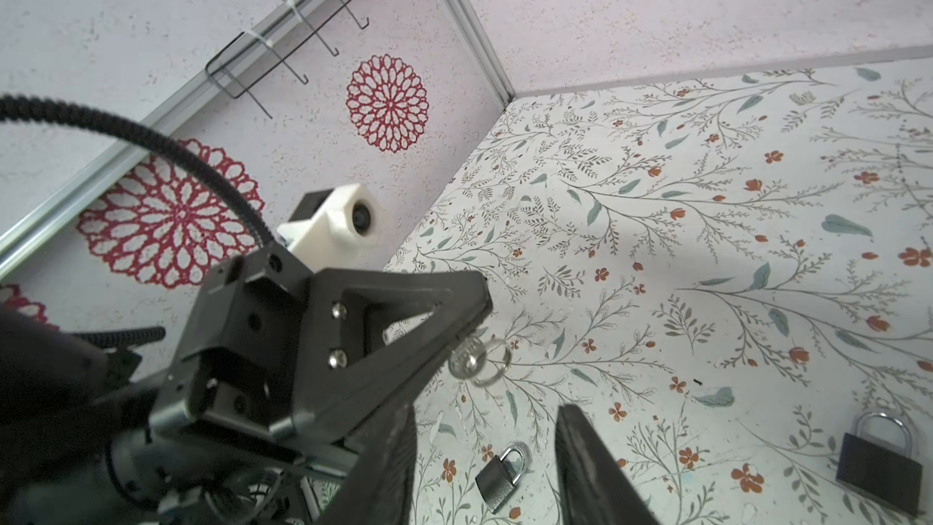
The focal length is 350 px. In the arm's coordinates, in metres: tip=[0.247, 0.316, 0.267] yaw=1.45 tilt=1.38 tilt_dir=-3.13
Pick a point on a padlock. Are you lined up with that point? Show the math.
Padlock: pixel (881, 473)
Spot straight below the gripper: below the image
Gap right in the image ≈ 0.123 m
Gap up in the image ≈ 0.028 m
Image right, in the arm's axes = (cos(yaw), sin(yaw)) = (cos(1.45), sin(1.45)) = (0.121, 0.993)
Image up, in the arm's axes = (-sin(yaw), cos(yaw)) = (-0.993, 0.121)
Move = gap right · image right + gap up · image up = 0.123 · (0.121, 0.993) + 0.028 · (-0.993, 0.121) = (-0.013, 0.126) m
New position = tip + move = (0.247, 0.316) + (-0.013, 0.126) = (0.234, 0.442) m
Distance to move = √((-0.013)² + 0.126²) = 0.127 m
Lined up (within 0.02 m)? 0.127 ≥ 0.02, so no
